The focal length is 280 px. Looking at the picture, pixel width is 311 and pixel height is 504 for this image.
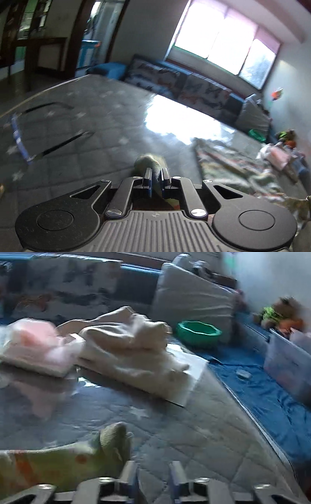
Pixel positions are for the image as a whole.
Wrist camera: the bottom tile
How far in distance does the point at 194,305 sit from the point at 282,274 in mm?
736

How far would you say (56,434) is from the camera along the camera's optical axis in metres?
0.288

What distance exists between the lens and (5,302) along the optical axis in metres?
1.616

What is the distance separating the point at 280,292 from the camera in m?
1.840

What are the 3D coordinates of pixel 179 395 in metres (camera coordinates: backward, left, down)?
(-0.430, -0.037, 0.028)

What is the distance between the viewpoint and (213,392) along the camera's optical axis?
1.544 ft

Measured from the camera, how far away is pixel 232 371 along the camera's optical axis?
142.6cm

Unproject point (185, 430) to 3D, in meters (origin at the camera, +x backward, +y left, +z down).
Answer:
(-0.354, -0.039, 0.067)

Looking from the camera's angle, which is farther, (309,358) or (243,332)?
(243,332)

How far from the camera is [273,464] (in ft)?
1.076

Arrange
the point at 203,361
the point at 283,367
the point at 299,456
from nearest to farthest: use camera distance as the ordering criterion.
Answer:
the point at 203,361
the point at 299,456
the point at 283,367

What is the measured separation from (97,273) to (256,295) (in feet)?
4.162

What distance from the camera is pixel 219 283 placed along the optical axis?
2.275 meters

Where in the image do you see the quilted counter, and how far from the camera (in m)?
[189,411], 0.395 m

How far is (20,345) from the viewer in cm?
39.0

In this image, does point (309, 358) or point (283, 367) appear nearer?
point (309, 358)

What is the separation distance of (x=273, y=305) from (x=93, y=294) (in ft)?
4.060

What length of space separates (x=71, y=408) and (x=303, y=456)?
0.900 meters
